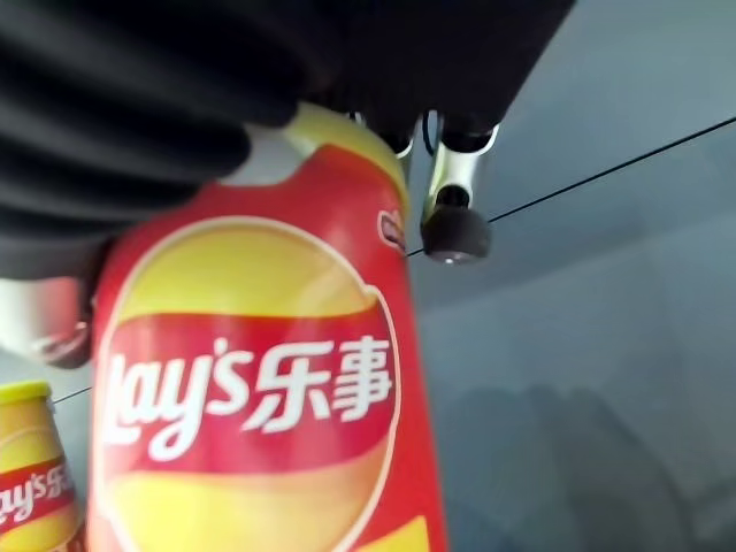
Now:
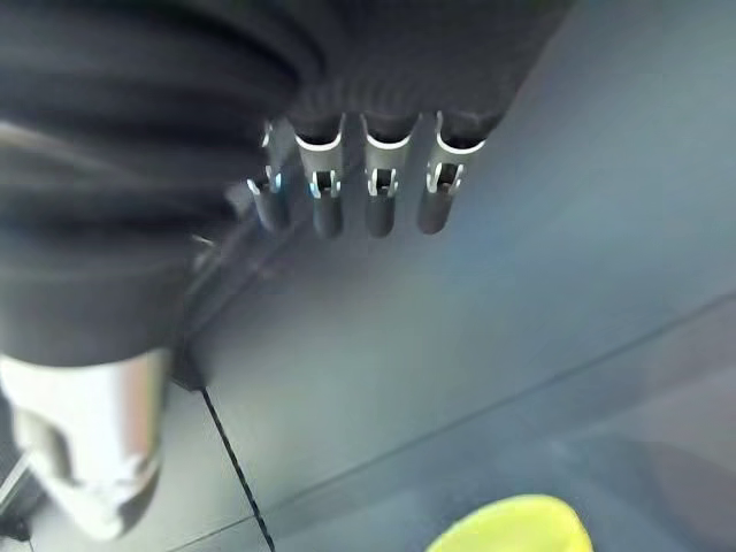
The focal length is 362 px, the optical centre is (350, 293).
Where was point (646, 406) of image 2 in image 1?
[572, 299]
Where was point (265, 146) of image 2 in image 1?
on the gripper
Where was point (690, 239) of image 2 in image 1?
[693, 69]
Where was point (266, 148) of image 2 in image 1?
on the gripper
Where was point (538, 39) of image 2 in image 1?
on the gripper
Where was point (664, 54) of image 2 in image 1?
out of view
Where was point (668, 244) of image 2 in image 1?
[663, 73]
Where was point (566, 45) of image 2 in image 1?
out of view
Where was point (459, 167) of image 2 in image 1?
on the gripper
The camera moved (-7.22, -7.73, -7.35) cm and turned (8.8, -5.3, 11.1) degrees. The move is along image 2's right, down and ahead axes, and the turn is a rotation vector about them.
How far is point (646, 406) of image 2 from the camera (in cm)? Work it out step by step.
Match in image 1: (572, 299)
Lens distortion: small
With the camera's turn undone = (572, 299) rotated by (-8.8, 5.3, -11.1) degrees = (624, 307)
Shift in y = 307 - 406 = -99 px
Pixels from centre = 307 - 293 = 14 px
Depth = (focal length * move down - pixels from centre * move ahead) / shift = (362 * (-7.73) - 14 * (-7.35)) / (-99) = (-2798.26 - (-102.9)) / (-99) = -2695.36 / (-99) = 27.2 cm
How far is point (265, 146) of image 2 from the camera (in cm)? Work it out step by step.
Match in image 1: it moves with the camera, so can't triangulate
Estimated depth: about 7.1 cm
